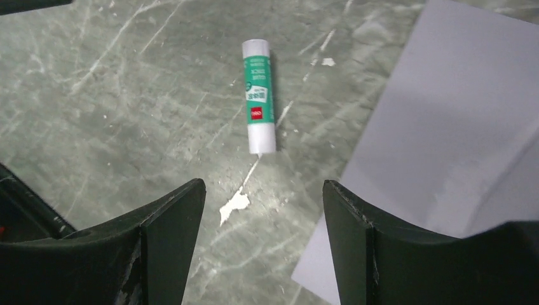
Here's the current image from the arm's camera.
- Give an estimate of the overall length of the green label. I need it in m.
- 0.047 m
- What width must the gripper clear to close on the green label in m?
- 0.018 m
- Estimate the glue stick's real width, not how big it looks in the image. I need it in m.
- 0.019 m
